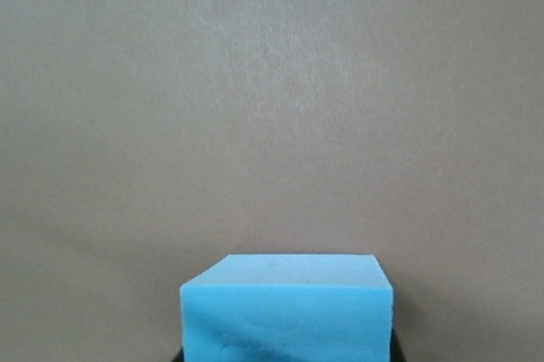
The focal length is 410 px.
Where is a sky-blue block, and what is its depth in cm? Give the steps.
Position in the image: (288, 331)
Opposite edges: (184, 351), (389, 351)
Apparent size = 389 - 184 = 205 px
Physical size ~ 6.1 cm
Distance = focal length * physical size / apparent size = 410 * 6.1 / 205 = 12.2 cm
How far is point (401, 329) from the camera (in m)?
0.175
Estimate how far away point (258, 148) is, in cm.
17.5
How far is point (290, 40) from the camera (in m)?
0.174
